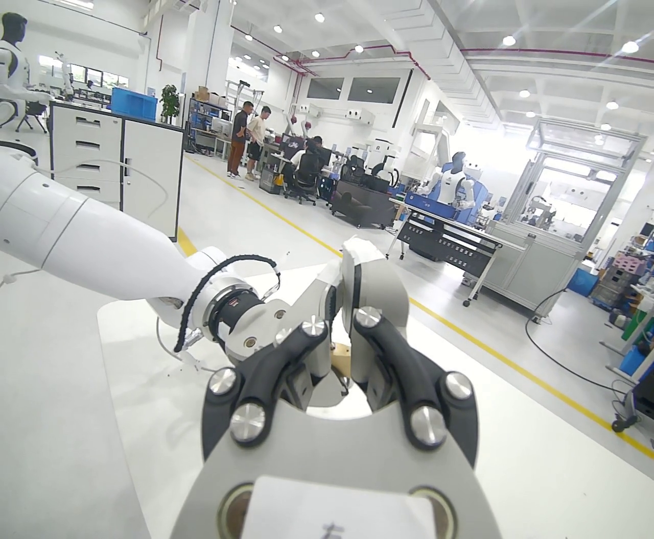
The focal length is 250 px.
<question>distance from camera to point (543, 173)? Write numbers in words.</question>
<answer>two hundred sixty-two centimetres</answer>
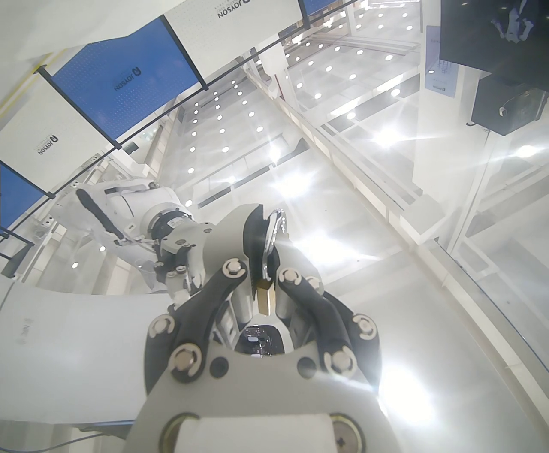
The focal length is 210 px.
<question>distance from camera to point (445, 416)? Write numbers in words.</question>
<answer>three hundred thirty-three centimetres</answer>
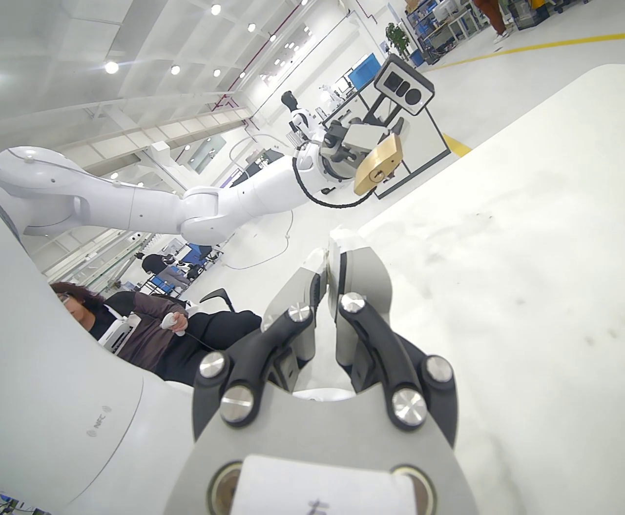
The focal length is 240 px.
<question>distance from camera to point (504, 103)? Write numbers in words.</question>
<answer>two hundred three centimetres</answer>
